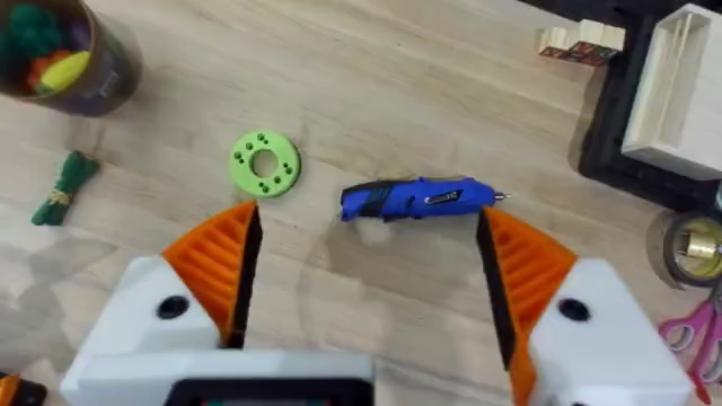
* **the screwdriver long side (cm):** 21
* **the screwdriver - width (cm):** 5
